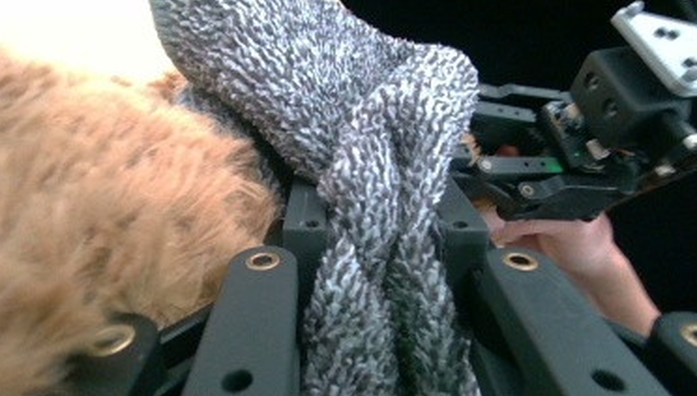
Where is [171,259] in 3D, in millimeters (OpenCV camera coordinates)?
(-34, 12, 77)

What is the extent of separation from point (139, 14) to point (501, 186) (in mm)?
240

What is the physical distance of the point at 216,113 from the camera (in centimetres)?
9.9

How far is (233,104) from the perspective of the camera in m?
0.095

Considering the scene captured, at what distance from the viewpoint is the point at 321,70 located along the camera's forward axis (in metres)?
0.096

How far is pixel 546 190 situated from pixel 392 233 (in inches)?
5.81

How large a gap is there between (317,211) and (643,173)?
18.6cm

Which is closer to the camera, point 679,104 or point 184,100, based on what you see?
point 184,100

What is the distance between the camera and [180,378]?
0.205 feet

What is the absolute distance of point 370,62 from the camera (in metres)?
0.100

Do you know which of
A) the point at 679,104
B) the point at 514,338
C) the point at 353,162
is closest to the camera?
the point at 514,338

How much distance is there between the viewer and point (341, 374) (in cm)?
7.5

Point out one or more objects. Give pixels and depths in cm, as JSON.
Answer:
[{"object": "grey knit garment", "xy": [358, 169], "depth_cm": 8.1}]

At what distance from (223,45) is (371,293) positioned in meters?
0.064

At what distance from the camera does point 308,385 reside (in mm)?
75

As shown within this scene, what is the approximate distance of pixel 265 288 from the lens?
6.6 centimetres

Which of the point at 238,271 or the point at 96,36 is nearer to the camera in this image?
the point at 238,271

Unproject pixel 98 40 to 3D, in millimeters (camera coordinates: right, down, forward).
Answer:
(-137, -87, 222)
